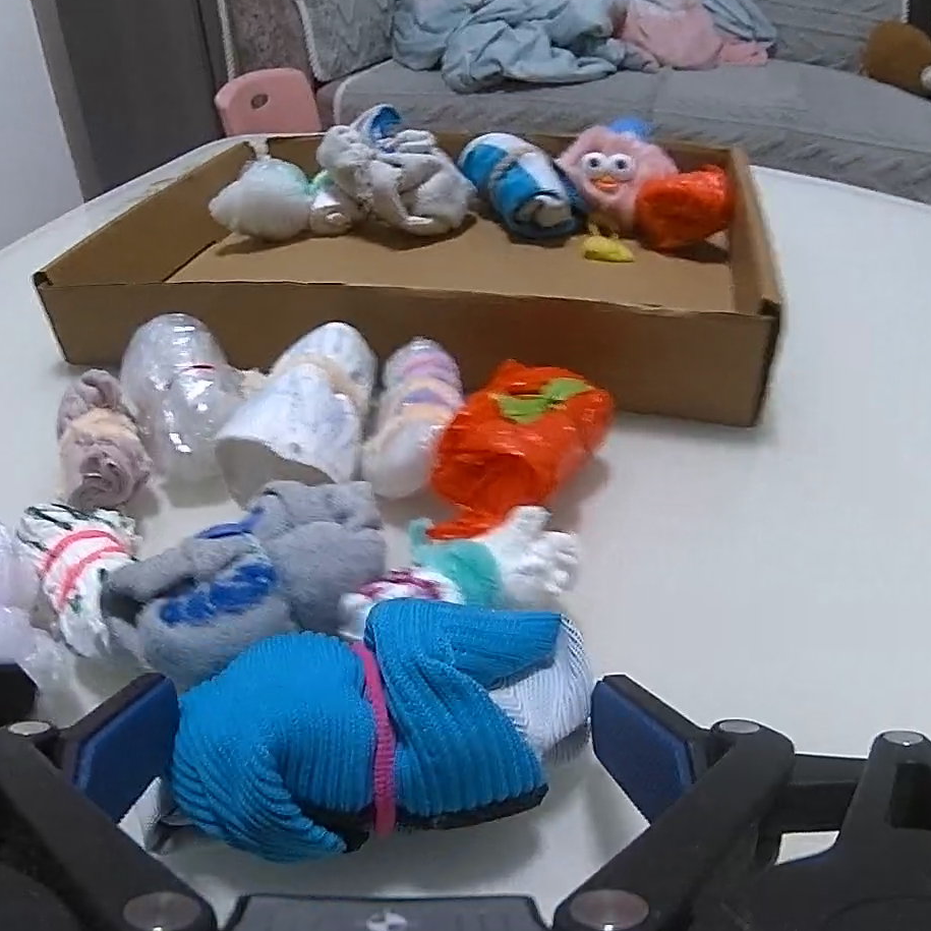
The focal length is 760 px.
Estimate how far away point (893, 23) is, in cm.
103.4
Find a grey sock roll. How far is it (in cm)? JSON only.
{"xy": [257, 586], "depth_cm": 17.9}
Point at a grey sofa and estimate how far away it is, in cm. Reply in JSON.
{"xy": [644, 88], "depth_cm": 109.0}
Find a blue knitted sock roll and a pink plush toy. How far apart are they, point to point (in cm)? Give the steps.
Blue knitted sock roll: at (359, 739), depth ~ 12.1 cm
Pink plush toy: at (614, 164), depth ~ 36.3 cm
Difference across the image ~ 26.1 cm
Depth difference = 36.3 - 12.1 = 24.2 cm
Straight-line distance = sqrt(difference across the image**2 + depth difference**2) = sqrt(26.1**2 + 24.2**2) = 35.6 cm
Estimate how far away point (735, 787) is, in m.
0.078
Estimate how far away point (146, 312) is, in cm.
31.6
